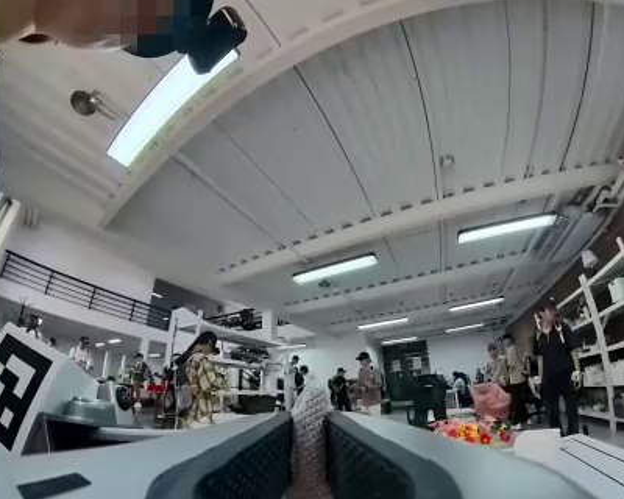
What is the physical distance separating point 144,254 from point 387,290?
4.41 m

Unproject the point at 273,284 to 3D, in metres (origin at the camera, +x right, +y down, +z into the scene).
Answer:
(-0.721, 0.649, 4.349)

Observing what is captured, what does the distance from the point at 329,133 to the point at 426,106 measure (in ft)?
2.68

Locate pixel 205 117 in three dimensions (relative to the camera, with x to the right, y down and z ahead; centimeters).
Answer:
(-74.1, -95.9, 153.5)

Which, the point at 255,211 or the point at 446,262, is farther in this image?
the point at 446,262

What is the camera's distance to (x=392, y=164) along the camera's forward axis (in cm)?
224.1

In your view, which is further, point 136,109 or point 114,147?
point 114,147

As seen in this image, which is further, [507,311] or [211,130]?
[507,311]

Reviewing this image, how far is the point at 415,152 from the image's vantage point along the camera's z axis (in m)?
2.10

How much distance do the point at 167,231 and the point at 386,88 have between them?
295.1cm

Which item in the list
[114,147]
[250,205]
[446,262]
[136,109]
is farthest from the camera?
[446,262]

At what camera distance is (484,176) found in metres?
2.27

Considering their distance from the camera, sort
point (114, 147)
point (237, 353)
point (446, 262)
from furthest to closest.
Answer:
point (446, 262) > point (237, 353) > point (114, 147)

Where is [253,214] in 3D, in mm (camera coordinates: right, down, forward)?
(-695, -431, 2803)

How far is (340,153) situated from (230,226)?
5.390 feet

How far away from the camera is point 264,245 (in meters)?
3.35

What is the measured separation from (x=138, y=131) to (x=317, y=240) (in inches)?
91.19

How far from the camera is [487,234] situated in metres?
2.44

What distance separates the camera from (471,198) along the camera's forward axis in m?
2.40

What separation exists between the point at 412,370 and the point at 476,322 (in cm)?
211.8

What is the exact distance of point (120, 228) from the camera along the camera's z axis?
106.92 inches

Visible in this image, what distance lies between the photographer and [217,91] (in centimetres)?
145.4

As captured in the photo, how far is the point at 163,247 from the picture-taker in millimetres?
3185
